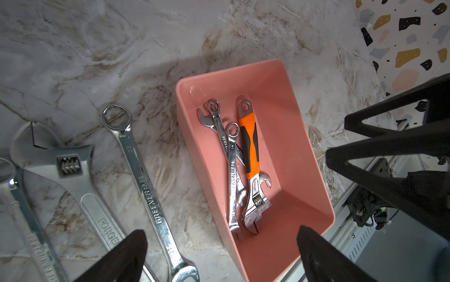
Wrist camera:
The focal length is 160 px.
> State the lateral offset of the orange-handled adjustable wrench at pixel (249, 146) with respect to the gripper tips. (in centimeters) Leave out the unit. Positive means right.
+4
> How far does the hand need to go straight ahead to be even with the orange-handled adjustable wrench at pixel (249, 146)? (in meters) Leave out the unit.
0.16
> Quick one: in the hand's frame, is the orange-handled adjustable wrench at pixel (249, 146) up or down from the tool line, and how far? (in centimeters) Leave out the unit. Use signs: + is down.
+3
